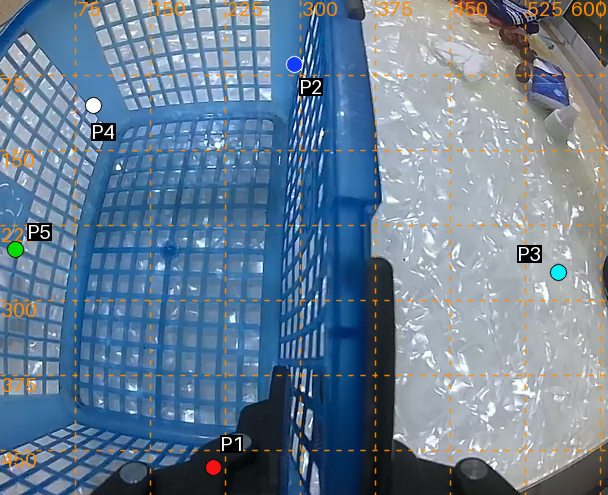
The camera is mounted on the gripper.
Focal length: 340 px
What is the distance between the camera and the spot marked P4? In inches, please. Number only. 7.9
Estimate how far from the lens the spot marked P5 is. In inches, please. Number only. 5.5
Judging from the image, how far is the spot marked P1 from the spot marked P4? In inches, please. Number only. 9.8
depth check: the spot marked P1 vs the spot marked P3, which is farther spot marked P3
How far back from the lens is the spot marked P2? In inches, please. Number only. 7.8
